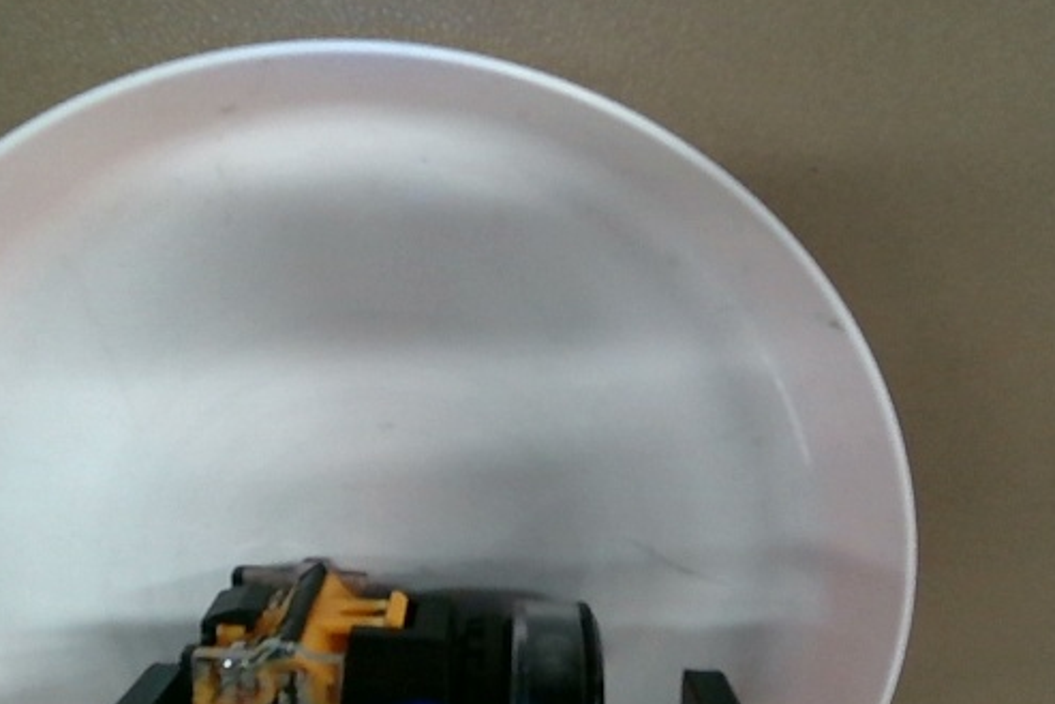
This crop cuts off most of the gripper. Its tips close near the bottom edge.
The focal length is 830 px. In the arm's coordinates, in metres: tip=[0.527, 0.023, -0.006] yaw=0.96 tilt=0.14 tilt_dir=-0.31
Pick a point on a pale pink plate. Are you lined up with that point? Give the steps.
Pale pink plate: pixel (345, 300)
Spot straight below the gripper: (445, 689)
Error right in the image ≈ -0.014 m
Error up in the image ≈ 0.079 m
Image right, in the arm's axes = (cos(yaw), sin(yaw)) = (cos(0.96), sin(0.96)) = (0.574, 0.819)
Image up, in the arm's axes = (-sin(yaw), cos(yaw)) = (-0.819, 0.574)
Move = error right × image right + error up × image up = -0.014 × (0.574, 0.819) + 0.079 × (-0.819, 0.574) = (-0.073, 0.034) m
Target = tip + move = (0.527, 0.023) + (-0.073, 0.034) = (0.454, 0.057) m
Length of the move = √((-0.073)² + 0.034²) = 0.081 m
Lined up (within 0.02 m)? 0.081 ≥ 0.02, so no
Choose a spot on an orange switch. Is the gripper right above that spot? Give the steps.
Orange switch: pixel (324, 696)
Spot straight below the gripper: (445, 689)
Error right in the image ≈ -0.018 m
Error up in the image ≈ 0.020 m
Image right, in the arm's axes = (cos(yaw), sin(yaw)) = (cos(0.96), sin(0.96)) = (0.574, 0.819)
Image up, in the arm's axes = (-sin(yaw), cos(yaw)) = (-0.819, 0.574)
Move = error right × image right + error up × image up = -0.018 × (0.574, 0.819) + 0.020 × (-0.819, 0.574) = (-0.027, -0.003) m
Target = tip + move = (0.527, 0.023) + (-0.027, -0.003) = (0.500, 0.020) m
Length of the move = √((-0.027)² + (-0.003)²) = 0.027 m
Lined up (within 0.02 m)? 0.027 ≥ 0.02, so no
